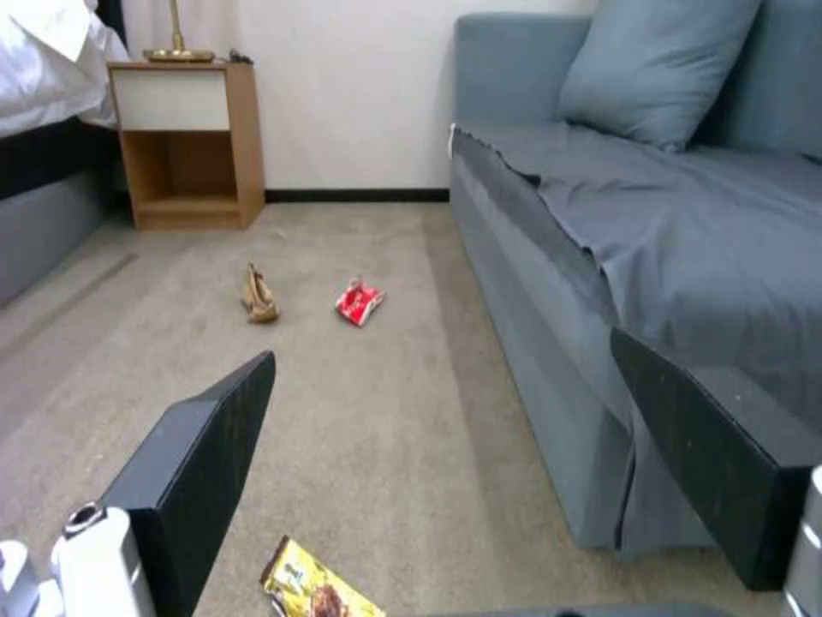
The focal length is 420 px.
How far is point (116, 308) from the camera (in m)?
1.07
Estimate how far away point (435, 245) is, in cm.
147.2
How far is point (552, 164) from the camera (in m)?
0.80
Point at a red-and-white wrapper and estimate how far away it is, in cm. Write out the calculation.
Position in the image: (355, 305)
Edge pixels: (345, 291), (372, 310)
Apparent size = √((372 - 345)² + (310 - 291)²) = 33 px
Actual size ≈ 7.9 cm
Depth = focal length · actual size / apparent size = 420 · 7.9 / 33 = 100.5 cm
